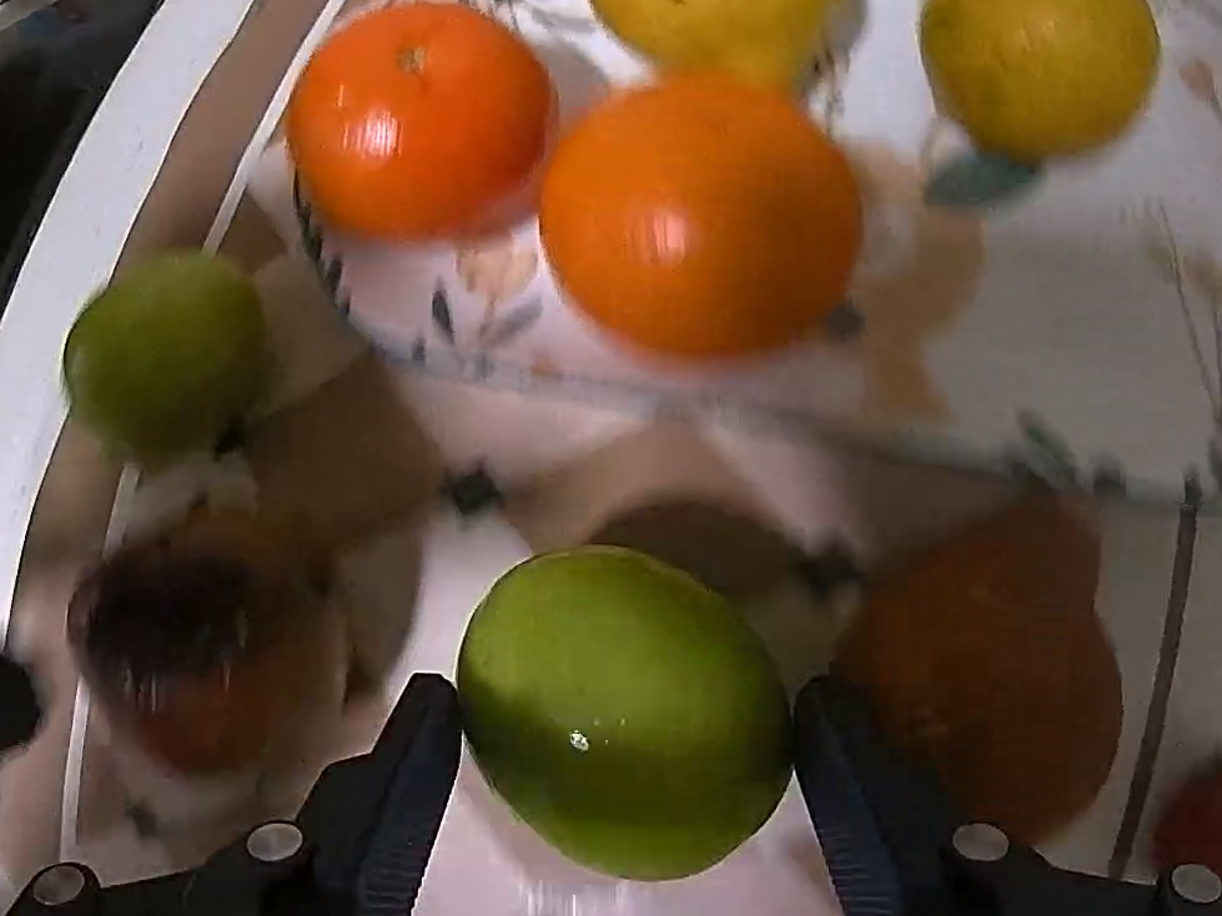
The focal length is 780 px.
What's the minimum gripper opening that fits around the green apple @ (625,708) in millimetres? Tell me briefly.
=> Just about 54 mm.
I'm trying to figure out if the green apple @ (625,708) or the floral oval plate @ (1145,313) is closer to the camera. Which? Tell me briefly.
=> The green apple is closer to the camera.
